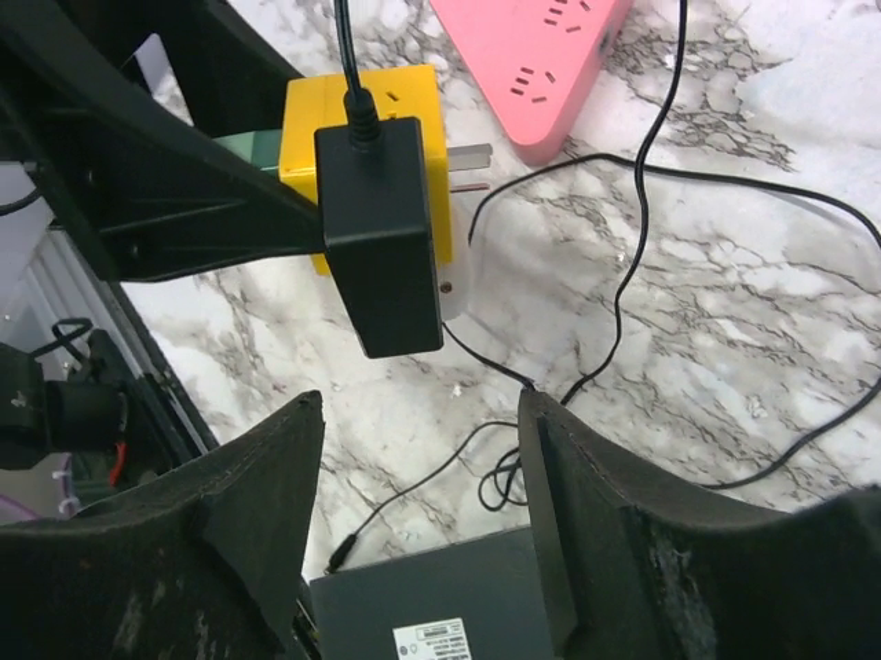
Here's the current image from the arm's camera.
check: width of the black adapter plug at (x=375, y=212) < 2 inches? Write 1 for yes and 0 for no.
1

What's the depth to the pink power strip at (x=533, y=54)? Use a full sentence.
From where the picture was taken, the pink power strip at (x=533, y=54) is about 11.8 inches away.

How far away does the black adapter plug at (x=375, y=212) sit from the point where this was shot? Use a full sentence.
The black adapter plug at (x=375, y=212) lies at roughly 5.6 inches from the camera.

